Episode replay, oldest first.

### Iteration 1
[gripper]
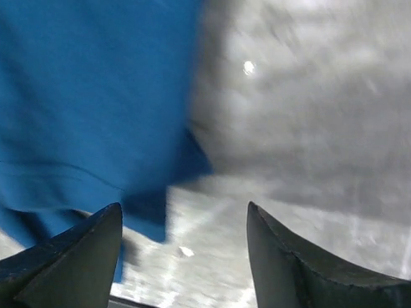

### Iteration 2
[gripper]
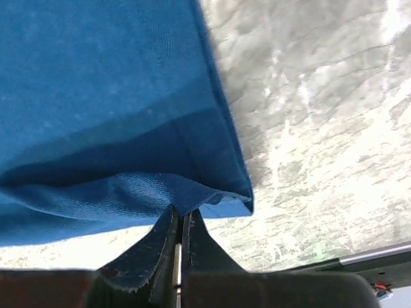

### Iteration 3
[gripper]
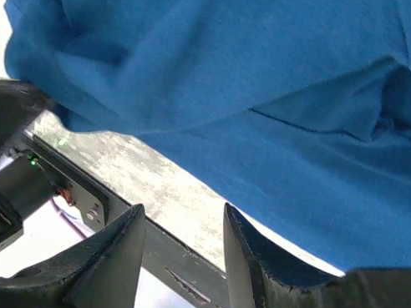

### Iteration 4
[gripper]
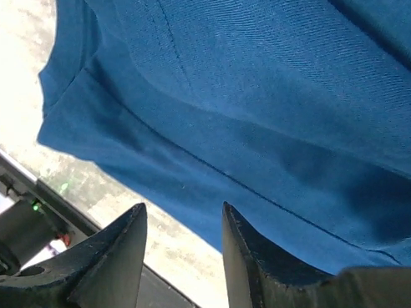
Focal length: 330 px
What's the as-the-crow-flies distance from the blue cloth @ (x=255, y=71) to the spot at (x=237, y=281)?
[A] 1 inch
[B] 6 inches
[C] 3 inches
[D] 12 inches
C

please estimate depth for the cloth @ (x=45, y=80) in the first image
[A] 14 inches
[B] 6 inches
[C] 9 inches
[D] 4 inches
B

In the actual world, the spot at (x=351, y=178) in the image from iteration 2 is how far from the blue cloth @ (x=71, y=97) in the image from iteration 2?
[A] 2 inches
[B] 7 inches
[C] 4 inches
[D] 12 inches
B

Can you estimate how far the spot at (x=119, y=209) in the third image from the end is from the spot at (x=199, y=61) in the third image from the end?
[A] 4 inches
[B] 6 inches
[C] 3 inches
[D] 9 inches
A

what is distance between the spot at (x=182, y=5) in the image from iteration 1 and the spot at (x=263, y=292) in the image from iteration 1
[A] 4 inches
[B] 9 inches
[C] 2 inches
A

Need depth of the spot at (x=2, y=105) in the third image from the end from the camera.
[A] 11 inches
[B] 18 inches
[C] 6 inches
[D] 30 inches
C

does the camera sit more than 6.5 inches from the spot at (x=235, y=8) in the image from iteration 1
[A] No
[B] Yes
A

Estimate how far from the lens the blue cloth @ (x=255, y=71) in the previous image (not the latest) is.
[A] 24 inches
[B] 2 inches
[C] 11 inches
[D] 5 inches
D

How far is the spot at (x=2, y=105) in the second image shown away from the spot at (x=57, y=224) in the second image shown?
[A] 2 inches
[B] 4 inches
B

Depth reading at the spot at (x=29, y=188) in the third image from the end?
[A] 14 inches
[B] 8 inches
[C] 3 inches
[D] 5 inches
B

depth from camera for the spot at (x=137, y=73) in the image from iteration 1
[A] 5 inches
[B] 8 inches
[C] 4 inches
A

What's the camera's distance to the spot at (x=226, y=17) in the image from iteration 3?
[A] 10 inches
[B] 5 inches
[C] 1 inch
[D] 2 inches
B

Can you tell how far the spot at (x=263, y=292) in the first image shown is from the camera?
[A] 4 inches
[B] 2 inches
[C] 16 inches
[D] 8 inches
A

